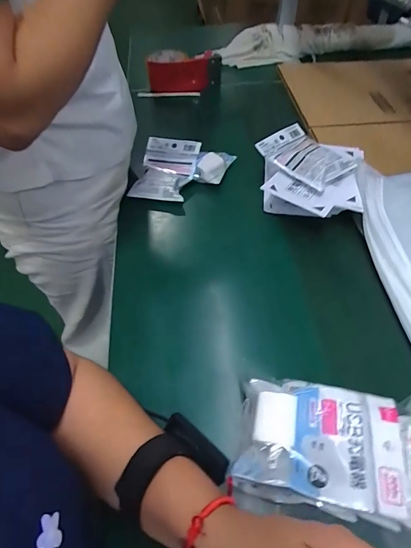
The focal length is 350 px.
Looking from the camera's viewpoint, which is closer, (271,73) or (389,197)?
(389,197)

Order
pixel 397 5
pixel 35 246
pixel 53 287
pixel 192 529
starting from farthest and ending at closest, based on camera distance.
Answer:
pixel 397 5 → pixel 53 287 → pixel 35 246 → pixel 192 529

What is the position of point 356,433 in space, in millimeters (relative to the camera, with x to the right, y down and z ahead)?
(130, 137, 302)

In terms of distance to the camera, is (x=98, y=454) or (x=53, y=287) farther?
(x=53, y=287)

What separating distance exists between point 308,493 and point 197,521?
4.04 inches

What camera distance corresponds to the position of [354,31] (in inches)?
33.12

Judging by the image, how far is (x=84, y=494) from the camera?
0.276 m

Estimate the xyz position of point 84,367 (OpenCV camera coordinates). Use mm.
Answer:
(-116, 90, 336)

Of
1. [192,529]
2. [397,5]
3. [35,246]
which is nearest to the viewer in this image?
[192,529]

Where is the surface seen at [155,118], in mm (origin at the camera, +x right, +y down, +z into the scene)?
(-117, -368, 832)

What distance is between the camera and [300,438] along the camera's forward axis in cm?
29.8

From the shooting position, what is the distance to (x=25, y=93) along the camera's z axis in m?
0.278

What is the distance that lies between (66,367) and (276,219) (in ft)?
1.280

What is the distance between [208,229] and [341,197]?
210mm

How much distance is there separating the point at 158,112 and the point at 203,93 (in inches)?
4.64

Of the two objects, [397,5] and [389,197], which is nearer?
[389,197]

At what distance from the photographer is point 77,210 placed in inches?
19.60

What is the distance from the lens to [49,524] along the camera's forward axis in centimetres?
21.3

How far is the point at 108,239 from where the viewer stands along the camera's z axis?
0.552 m

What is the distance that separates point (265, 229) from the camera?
574mm

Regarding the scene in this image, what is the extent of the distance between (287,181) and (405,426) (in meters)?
0.359

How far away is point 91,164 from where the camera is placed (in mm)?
464

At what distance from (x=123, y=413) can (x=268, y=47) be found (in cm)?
89.2
